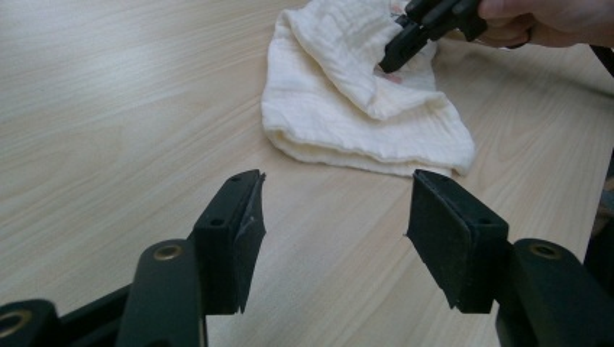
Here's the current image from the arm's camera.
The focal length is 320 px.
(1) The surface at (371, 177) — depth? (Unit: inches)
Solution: The surface at (371, 177) sits about 7.9 in away.
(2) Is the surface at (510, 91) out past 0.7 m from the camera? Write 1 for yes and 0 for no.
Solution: 0
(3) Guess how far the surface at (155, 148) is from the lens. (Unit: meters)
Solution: It's about 0.184 m away.
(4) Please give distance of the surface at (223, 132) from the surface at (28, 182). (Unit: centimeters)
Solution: roughly 10.2 cm
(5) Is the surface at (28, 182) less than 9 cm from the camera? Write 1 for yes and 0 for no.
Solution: 0
